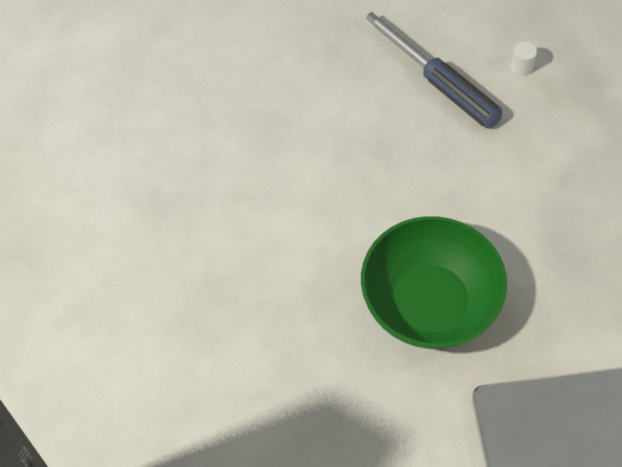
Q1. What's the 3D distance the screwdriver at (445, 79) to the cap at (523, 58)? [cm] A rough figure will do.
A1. 7 cm

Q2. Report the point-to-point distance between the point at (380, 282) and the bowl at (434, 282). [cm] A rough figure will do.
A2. 4 cm

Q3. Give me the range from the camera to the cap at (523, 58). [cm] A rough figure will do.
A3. 98 cm

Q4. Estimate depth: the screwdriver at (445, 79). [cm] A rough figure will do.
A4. 97 cm

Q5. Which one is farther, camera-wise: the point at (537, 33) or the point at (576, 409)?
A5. the point at (537, 33)

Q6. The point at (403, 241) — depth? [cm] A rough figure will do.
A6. 90 cm

